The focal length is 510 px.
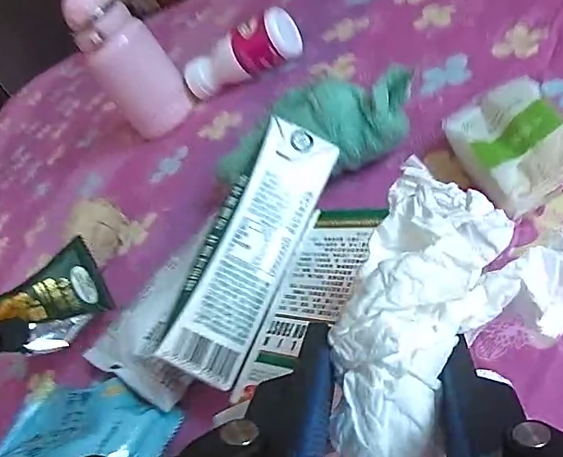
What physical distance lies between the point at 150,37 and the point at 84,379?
309mm

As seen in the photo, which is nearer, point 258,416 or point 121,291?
point 258,416

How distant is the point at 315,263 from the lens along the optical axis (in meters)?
0.227

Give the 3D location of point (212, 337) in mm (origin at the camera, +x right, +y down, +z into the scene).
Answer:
(-29, 45, 205)

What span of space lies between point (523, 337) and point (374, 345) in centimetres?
11.1

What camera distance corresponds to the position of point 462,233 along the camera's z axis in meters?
0.109

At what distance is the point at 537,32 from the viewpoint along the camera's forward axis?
29.5cm

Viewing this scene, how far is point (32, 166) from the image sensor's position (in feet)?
2.303

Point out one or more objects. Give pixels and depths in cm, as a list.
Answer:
- tissue pack (523,147): 21.6 cm
- crumpled white tissue (428,282): 10.4 cm

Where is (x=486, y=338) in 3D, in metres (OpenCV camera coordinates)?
(0.081, 0.046, 0.188)

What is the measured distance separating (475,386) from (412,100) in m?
0.255

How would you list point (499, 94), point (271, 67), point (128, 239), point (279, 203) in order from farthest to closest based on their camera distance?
point (271, 67), point (128, 239), point (499, 94), point (279, 203)

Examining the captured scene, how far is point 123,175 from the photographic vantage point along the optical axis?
48.0 cm

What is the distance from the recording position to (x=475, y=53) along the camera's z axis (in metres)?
0.313

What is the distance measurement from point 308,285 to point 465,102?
15.5 centimetres

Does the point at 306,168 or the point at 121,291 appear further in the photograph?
the point at 121,291

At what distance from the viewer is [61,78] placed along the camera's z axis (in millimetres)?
1022

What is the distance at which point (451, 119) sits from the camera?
256 mm
